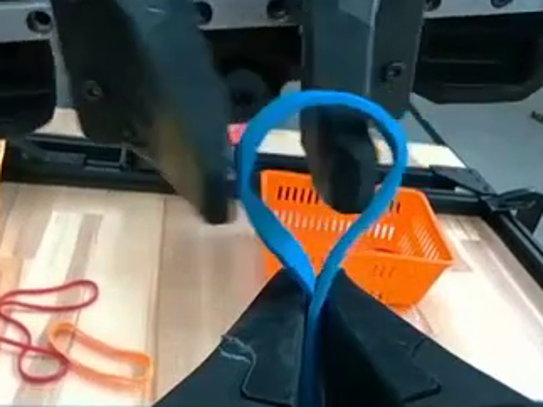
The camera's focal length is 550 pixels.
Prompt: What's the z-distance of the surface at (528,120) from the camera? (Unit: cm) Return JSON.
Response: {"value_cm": 369}

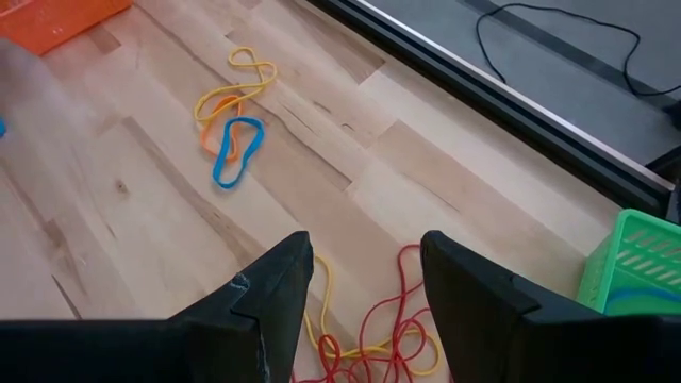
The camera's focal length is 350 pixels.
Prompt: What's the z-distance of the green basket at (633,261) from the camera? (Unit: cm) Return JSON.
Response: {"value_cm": 23}

